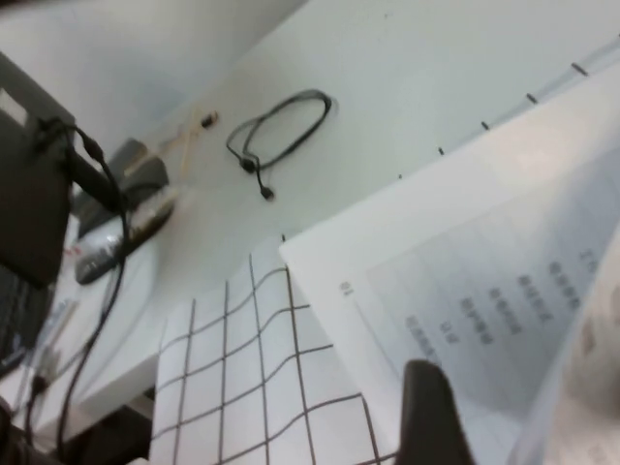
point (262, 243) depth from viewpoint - 61.4 centimeters
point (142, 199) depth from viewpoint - 90.8 centimeters
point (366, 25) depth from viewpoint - 84.0 centimeters
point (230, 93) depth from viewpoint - 102.6 centimeters
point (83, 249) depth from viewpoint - 88.7 centimeters
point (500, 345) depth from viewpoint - 26.4 centimeters
